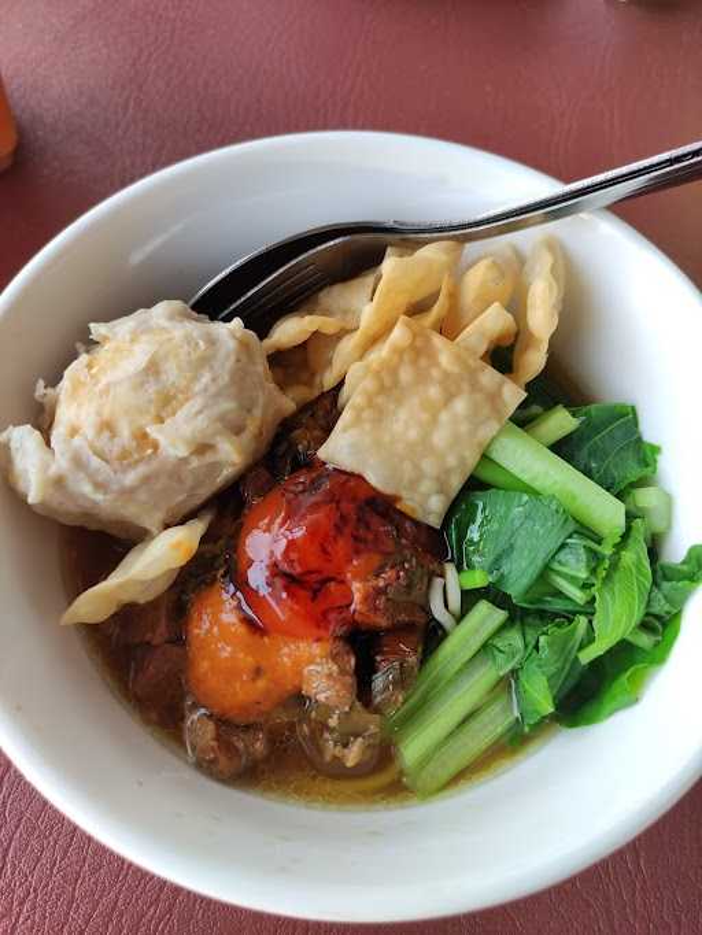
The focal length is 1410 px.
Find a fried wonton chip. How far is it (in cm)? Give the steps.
Position in the image: (420, 421)
Endpoints: (376, 487), (464, 350)
Apparent size = sqrt((464 - 376)^2 + (487 - 350)^2) = 163 px
Physical size ≈ 4.2 cm
Depth = focal length * physical size / apparent size = 1410 * 4.2 / 163 = 36.3 cm
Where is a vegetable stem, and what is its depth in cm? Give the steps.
Position in the image: (557, 480)
Endpoints: (495, 436), (623, 528)
Apparent size = sqrt((623 - 495)^2 + (528 - 436)^2) = 158 px
Physical size ≈ 4.1 cm
Depth = focal length * physical size / apparent size = 1410 * 4.1 / 158 = 36.6 cm
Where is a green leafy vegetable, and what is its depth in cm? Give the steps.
Position in the image: (621, 594)
Endpoints: (591, 661), (643, 523)
Apparent size = sqrt((643 - 591)^2 + (661 - 523)^2) = 147 px
Physical size ≈ 3.7 cm
Depth = focal length * physical size / apparent size = 1410 * 3.7 / 147 = 35.5 cm
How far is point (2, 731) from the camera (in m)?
0.320
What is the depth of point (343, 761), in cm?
36.6
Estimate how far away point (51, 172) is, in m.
0.451
